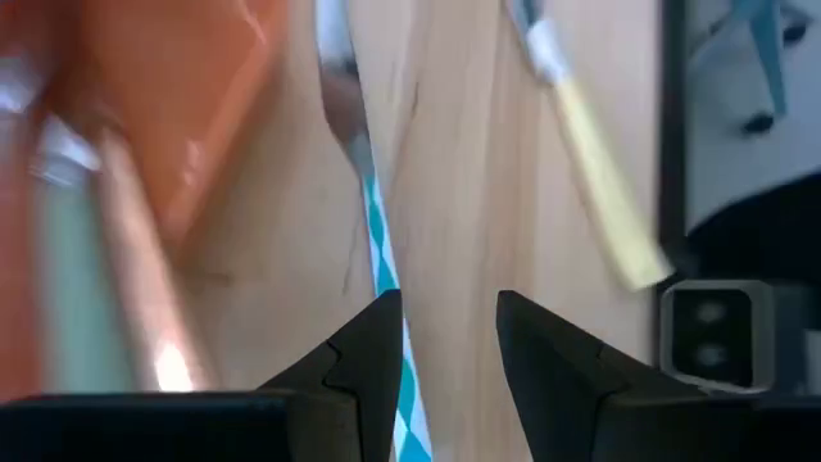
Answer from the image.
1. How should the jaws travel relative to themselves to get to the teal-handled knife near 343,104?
The teal-handled knife near 343,104 is 0.043 m to the left, 0.047 m up and 0.101 m forward.
